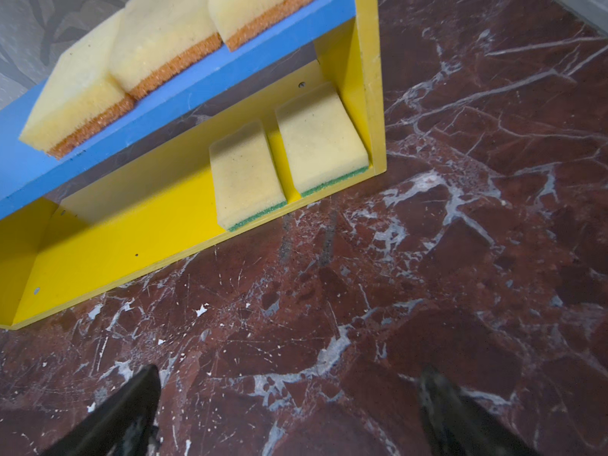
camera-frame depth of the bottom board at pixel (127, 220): 32.8 cm
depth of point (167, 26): 14.3 cm
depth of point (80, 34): 41.4 cm
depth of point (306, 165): 24.4 cm
